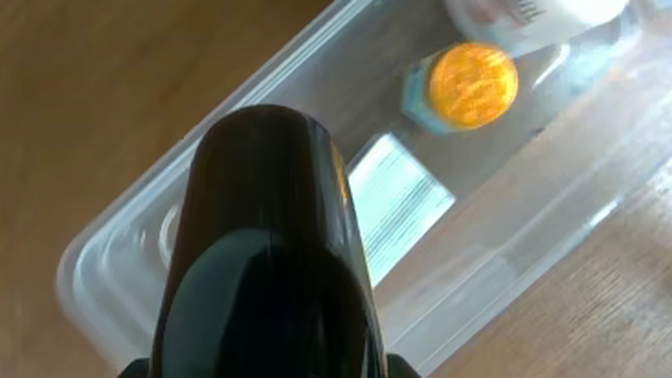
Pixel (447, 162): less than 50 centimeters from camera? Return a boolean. True
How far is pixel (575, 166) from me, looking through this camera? 35.2 centimeters
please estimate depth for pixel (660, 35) 35.3 centimeters
